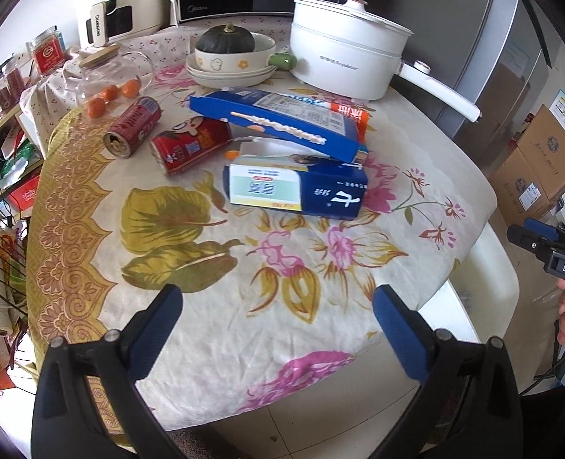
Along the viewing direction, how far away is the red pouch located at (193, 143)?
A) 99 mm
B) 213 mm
B

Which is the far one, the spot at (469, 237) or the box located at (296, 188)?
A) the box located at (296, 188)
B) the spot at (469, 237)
B

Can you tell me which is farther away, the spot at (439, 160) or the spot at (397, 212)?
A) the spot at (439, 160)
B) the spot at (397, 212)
A

